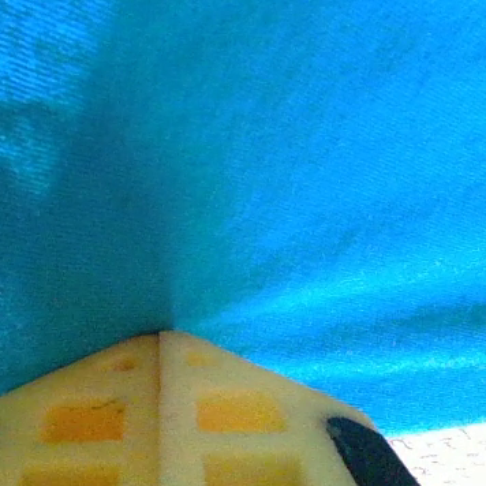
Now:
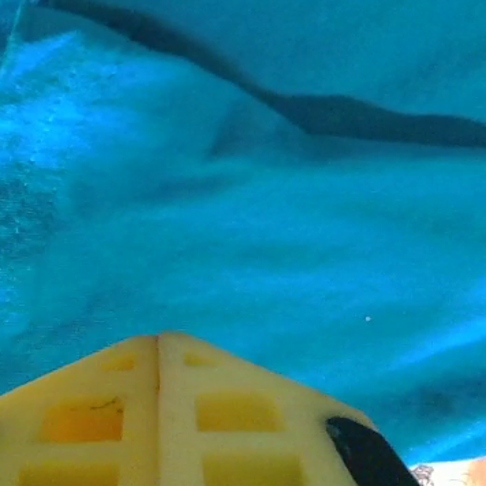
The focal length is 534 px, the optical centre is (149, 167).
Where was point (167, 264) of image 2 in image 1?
hidden
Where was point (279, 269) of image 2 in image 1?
hidden
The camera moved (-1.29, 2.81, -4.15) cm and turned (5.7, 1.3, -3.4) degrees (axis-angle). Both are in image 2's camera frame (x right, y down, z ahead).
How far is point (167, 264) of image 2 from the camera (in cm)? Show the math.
In image 1: hidden, so can't triangulate
Estimated depth ~ 12.8 cm
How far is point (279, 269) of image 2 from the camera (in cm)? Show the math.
In image 1: hidden, so can't triangulate
Estimated depth ~ 13.8 cm
